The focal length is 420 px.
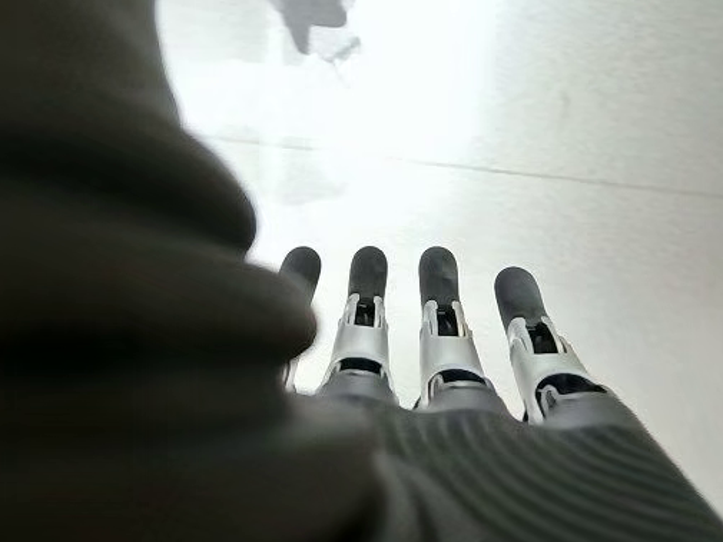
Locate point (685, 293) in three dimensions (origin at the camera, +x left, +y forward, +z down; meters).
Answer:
(-0.485, 0.640, 0.034)

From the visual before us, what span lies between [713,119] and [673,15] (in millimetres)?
143

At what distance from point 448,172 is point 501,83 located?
0.13m

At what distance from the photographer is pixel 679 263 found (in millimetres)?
621

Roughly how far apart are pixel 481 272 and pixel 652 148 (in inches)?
10.76

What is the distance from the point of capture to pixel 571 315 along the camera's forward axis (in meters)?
0.66

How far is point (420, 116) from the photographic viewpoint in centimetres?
54.9

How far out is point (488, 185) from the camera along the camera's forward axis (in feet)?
1.91

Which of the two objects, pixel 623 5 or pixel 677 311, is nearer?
pixel 623 5

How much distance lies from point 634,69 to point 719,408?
590mm

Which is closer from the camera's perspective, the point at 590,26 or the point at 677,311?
the point at 590,26

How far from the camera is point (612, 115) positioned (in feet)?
1.77

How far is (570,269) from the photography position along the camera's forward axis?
0.63 m

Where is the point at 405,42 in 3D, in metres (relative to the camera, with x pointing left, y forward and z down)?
(-0.055, 0.514, -0.283)

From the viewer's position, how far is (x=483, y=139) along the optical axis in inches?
21.98

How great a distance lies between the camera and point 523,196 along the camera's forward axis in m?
0.59

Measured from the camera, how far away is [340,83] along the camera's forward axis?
0.54 m

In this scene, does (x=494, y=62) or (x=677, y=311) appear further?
(x=677, y=311)

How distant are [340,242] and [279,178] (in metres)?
0.12

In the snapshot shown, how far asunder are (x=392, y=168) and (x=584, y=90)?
0.847 feet

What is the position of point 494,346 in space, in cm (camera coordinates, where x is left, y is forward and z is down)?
(-21.4, 68.8, 12.1)
